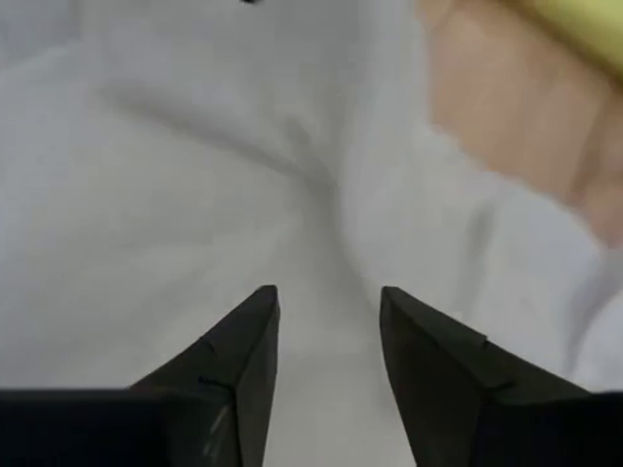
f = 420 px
Input: Should the end effector go left or right so it's aligned with the cloth at <199, 156>?
Output: left
Input: please estimate depth for the cloth at <199, 156>
Output: roughly 20.3 centimetres
